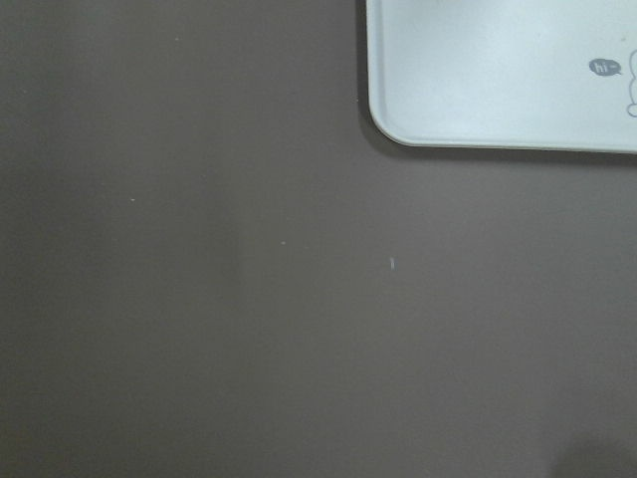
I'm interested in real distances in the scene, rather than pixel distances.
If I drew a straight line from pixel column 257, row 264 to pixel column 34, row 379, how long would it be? 166mm
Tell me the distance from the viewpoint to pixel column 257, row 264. 333mm
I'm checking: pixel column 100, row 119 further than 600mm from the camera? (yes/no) no
